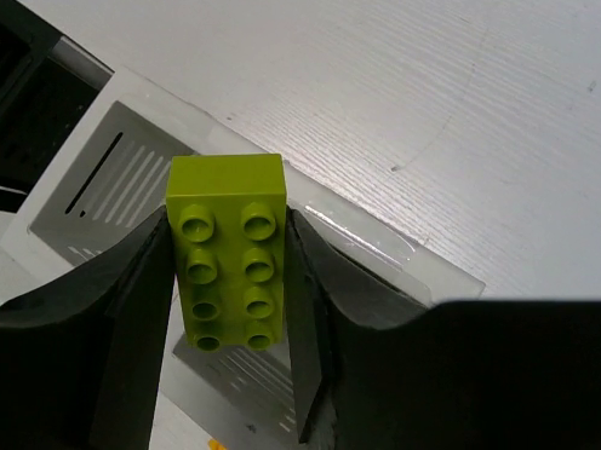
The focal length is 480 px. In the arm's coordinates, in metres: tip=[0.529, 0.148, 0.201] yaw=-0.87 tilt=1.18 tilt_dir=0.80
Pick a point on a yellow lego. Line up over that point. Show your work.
Yellow lego: at (224, 201)
Where the gripper would land: (231, 219)
Offset right in the image ≈ 0.004 m
Offset up in the image ≈ 0.002 m
Image right, in the arm's axes = (cos(yaw), sin(yaw)) = (cos(-0.87), sin(-0.87)) = (0.645, -0.764)
Image up, in the arm's axes = (-sin(yaw), cos(yaw)) = (0.764, 0.645)
Move = offset right * image right + offset up * image up = 0.004 * (0.645, -0.764) + 0.002 * (0.764, 0.645) = (0.004, -0.002) m
Target = tip + move = (0.529, 0.148) + (0.004, -0.002) = (0.533, 0.146) m
Distance to move = sqrt(0.004^2 + (-0.002)^2) = 0.004 m
Lined up before the move (within 0.02 m)? 0.004 < 0.02, so yes
